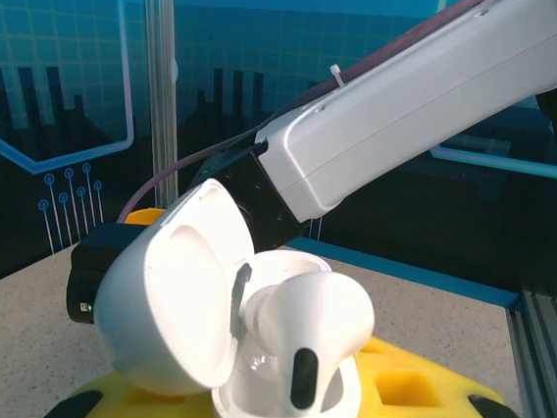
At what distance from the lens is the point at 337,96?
0.674 ft

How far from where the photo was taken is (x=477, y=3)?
0.668 feet

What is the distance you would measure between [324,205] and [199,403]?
16.5 cm

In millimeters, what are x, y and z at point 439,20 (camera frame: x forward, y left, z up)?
(205, -87, 102)

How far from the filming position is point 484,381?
0.45 m

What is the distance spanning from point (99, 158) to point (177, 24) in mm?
299

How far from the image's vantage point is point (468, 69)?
7.64 inches

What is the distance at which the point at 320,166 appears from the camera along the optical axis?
0.21m

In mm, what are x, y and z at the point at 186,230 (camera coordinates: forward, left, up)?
(67, 16, -4)

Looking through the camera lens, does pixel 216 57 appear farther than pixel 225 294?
Yes

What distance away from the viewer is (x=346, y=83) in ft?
0.68

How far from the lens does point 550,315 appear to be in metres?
0.58

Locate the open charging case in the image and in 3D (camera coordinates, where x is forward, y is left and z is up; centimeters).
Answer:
[184, 312], at (5.4, 1.3, -1.5)

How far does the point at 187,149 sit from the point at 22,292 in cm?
41.7

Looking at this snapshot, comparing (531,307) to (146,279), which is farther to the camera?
(531,307)

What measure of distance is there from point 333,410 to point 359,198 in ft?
2.21

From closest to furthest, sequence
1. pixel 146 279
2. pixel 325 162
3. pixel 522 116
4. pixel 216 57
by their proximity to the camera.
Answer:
1. pixel 146 279
2. pixel 325 162
3. pixel 522 116
4. pixel 216 57

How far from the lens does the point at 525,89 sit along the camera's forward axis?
0.642 feet
